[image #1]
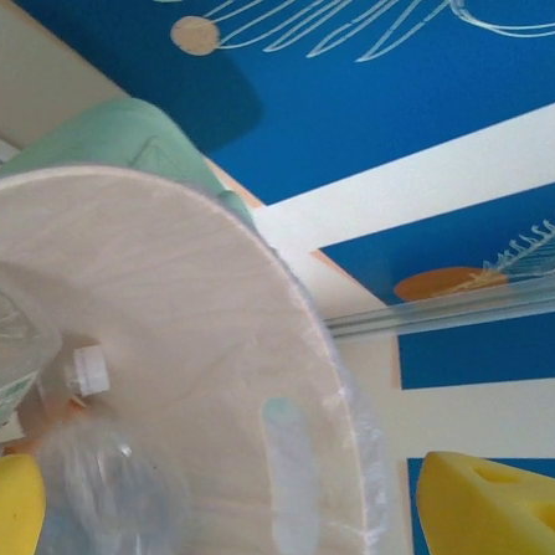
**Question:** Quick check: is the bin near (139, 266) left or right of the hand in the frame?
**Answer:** left

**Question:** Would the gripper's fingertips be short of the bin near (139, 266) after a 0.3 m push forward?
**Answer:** no

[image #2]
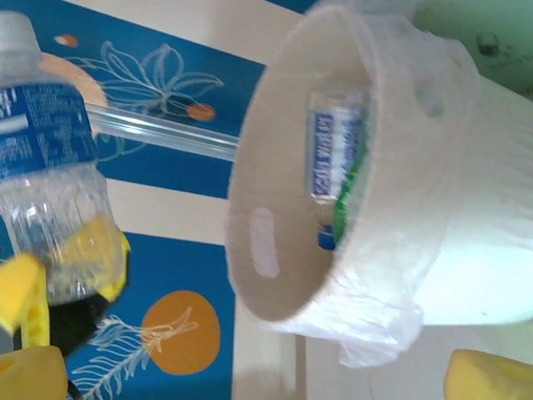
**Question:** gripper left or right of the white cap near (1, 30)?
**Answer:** right

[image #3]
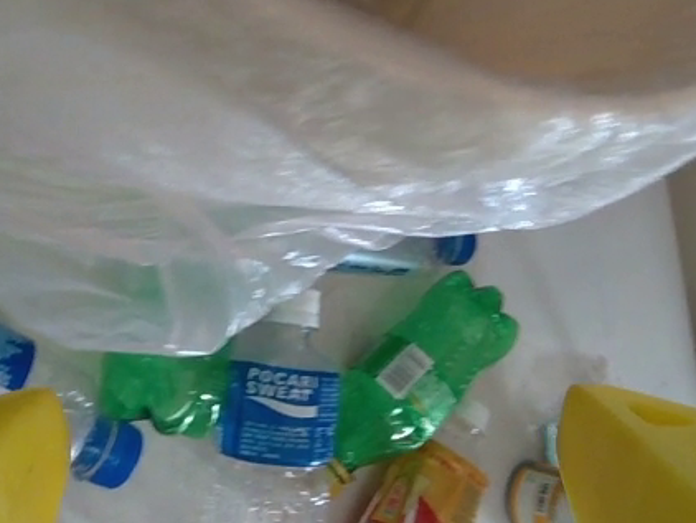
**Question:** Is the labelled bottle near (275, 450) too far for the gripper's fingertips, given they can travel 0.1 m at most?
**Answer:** yes

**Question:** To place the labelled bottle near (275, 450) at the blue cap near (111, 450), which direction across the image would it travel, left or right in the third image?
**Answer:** left

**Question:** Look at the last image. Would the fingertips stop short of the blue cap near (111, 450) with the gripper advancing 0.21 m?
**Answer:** no

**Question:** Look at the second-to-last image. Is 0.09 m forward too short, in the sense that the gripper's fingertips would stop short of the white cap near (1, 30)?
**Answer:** yes

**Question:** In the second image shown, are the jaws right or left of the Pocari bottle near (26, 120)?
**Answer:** right

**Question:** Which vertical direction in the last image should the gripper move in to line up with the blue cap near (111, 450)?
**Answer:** down

